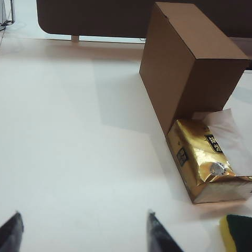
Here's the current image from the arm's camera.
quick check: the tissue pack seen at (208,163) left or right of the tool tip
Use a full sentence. To reach the tissue pack seen at (208,163), the hand has to go right.
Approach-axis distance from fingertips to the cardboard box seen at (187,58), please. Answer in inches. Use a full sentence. Only counting the approach direction, the cardboard box seen at (187,58) is forward of the fingertip plane by 12.6 inches.
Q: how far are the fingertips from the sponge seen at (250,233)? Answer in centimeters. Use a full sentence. From the fingertips, the distance to the sponge seen at (250,233) comes to 32.3 centimeters.
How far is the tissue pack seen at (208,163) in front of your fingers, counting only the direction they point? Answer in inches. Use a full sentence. The forward offset of the tissue pack seen at (208,163) from the gripper's fingertips along the gripper's pointing direction is 8.9 inches.
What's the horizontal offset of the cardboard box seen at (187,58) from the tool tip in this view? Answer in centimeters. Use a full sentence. The side-to-side move that centers the gripper on the cardboard box seen at (187,58) is 13.3 centimeters to the right.
